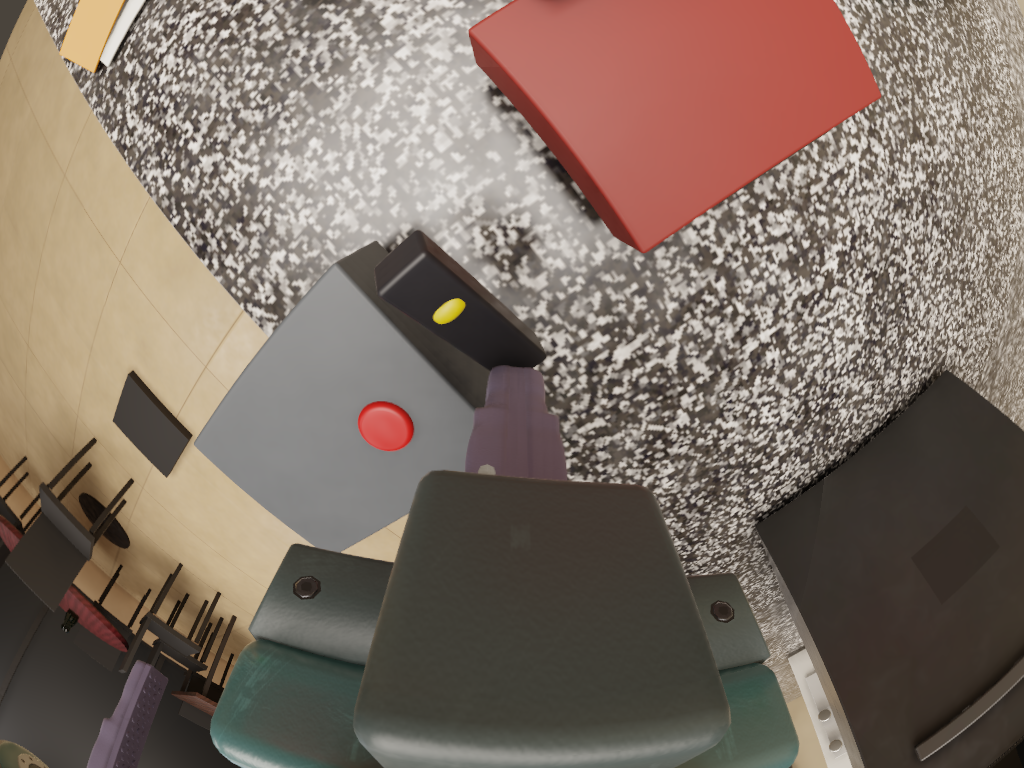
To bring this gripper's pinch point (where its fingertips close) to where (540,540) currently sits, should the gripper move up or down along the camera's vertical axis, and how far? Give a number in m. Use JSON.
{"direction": "down", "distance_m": 0.016}

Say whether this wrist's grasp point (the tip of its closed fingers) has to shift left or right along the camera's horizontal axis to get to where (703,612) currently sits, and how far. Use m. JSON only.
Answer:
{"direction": "right", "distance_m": 0.030}

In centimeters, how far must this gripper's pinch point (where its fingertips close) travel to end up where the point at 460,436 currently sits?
4.1

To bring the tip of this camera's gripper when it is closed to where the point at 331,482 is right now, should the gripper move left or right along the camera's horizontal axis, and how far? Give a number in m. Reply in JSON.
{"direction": "left", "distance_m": 0.102}

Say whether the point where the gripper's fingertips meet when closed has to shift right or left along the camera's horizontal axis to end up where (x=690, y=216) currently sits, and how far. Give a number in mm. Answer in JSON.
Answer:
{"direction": "right", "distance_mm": 75}

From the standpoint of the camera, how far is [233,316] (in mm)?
1143

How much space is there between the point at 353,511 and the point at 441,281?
15.8cm

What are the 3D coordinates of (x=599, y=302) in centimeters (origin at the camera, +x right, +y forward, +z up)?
(5.5, 24.7, 5.1)

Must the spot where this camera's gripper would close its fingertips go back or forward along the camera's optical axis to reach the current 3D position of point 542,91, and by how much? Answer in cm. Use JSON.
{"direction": "back", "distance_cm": 4.2}

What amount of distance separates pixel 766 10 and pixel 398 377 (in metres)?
0.24

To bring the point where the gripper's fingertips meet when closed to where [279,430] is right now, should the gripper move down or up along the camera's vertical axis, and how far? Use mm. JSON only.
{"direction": "down", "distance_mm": 24}

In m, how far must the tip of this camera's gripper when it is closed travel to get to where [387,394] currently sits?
0.06

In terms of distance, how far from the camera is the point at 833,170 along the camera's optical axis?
195mm

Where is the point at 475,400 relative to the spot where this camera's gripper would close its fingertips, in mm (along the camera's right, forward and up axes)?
(-18, 21, -7)

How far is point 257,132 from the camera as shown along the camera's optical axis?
0.18m

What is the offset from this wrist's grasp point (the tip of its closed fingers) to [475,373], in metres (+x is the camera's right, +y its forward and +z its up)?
(-0.020, 0.041, 0.006)

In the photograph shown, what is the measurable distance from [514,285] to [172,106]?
28.5cm

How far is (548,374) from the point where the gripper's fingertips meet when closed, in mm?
105

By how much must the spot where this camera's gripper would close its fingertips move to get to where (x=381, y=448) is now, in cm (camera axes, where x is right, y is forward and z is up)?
(-6.5, 2.0, -3.1)

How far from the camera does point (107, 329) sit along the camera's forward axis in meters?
1.12
